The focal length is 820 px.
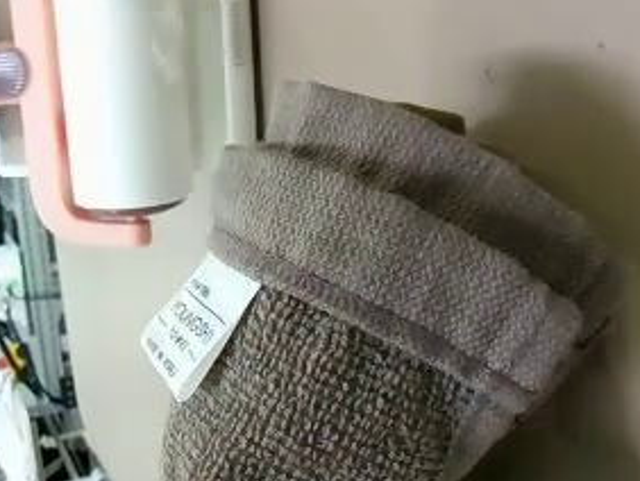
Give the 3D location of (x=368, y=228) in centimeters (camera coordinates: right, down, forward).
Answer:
(0.7, -0.2, 11.1)

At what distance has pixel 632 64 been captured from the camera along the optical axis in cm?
15.3

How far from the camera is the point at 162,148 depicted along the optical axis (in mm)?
294

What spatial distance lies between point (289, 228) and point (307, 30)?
166 millimetres

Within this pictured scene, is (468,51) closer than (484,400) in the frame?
No

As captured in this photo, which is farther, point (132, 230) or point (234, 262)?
point (132, 230)

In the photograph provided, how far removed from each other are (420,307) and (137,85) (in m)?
0.200

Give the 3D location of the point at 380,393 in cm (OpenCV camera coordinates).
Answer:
(0.8, 2.0, 11.0)

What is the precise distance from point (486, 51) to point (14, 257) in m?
1.970

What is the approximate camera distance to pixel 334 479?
0.356 ft

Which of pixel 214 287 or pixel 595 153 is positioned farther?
pixel 595 153

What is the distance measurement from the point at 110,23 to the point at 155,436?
0.321 metres

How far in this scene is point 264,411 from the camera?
4.28 inches

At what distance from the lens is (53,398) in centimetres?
205.4

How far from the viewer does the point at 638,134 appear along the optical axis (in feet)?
0.507

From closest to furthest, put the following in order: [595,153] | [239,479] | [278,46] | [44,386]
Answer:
[239,479], [595,153], [278,46], [44,386]

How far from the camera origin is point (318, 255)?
0.366ft

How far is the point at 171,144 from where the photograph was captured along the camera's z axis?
0.296m

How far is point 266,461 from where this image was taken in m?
0.108

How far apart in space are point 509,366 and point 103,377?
575 millimetres

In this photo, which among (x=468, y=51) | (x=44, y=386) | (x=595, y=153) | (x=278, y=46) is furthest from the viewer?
(x=44, y=386)

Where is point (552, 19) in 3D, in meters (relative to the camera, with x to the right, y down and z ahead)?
(0.051, -0.048, 0.171)
